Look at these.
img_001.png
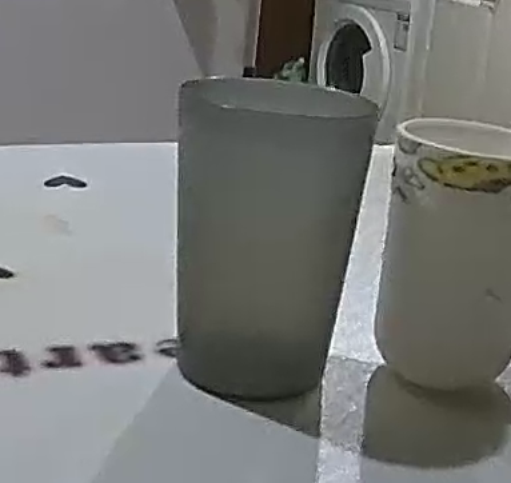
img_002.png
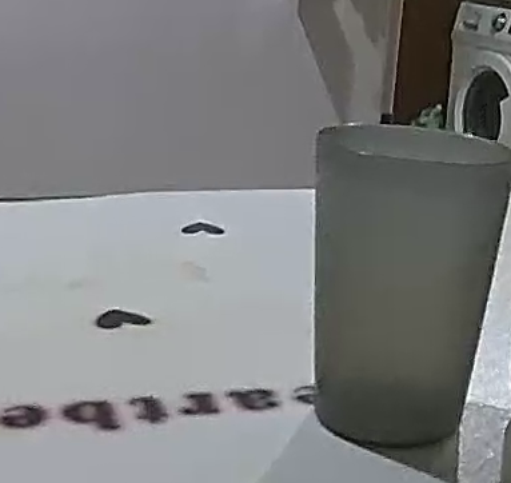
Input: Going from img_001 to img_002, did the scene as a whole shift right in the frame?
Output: yes
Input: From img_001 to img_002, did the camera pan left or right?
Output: left
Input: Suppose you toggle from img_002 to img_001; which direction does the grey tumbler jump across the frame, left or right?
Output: left
